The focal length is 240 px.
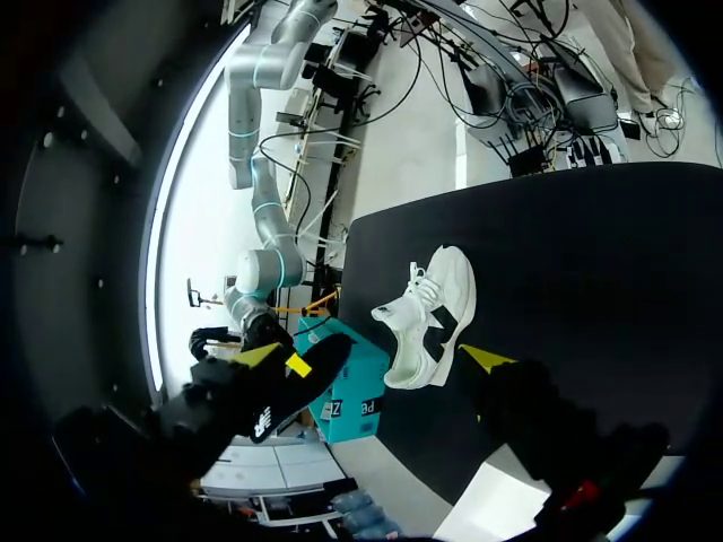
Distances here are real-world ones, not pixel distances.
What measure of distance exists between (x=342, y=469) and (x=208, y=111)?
5449 mm

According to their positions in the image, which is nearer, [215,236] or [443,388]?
[443,388]

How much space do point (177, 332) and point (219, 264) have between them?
121.5cm

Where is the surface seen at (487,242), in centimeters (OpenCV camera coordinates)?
(21.9, -4.3, 39.4)

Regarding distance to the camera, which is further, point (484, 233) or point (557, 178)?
point (484, 233)

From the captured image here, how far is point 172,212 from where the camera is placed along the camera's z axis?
235.8 centimetres

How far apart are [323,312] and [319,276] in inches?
24.40

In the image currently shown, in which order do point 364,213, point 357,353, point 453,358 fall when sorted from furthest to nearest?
point 364,213 → point 357,353 → point 453,358

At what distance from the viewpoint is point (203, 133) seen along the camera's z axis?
242.7 cm

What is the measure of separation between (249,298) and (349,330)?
39.0cm

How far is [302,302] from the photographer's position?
10.931 ft

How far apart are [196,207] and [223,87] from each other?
2013 mm

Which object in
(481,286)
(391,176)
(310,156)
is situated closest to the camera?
(481,286)

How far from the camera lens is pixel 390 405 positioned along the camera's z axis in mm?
568

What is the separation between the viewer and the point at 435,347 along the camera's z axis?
39.4cm

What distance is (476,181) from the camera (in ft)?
4.159

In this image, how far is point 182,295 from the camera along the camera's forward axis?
250.2cm

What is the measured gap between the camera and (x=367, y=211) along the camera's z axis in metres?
2.527

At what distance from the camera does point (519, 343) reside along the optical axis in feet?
1.013

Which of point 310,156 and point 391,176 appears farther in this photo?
point 310,156

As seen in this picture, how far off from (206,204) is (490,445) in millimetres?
3519

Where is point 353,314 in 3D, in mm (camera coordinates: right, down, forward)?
(-50, 173, 829)

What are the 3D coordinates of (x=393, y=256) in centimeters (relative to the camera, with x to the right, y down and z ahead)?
(7.3, -2.4, 65.3)
